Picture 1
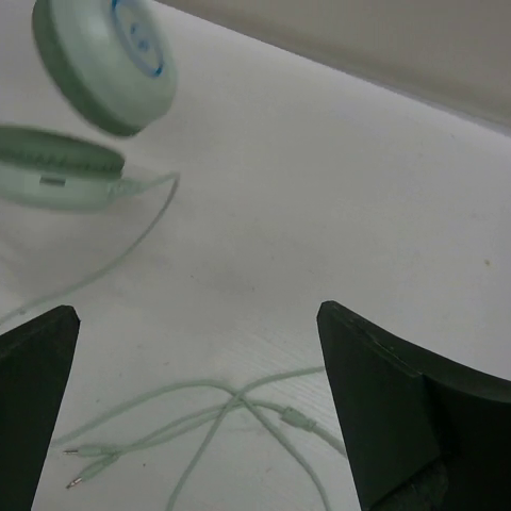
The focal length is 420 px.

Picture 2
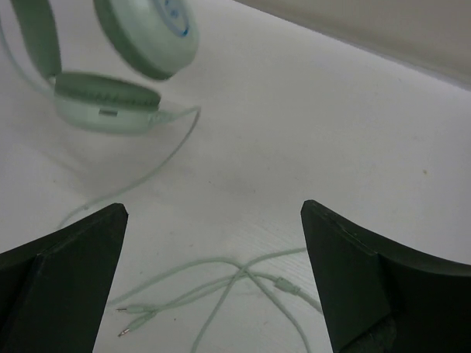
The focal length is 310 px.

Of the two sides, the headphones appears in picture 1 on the left.
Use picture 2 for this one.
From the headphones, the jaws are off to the right as seen in the photo.
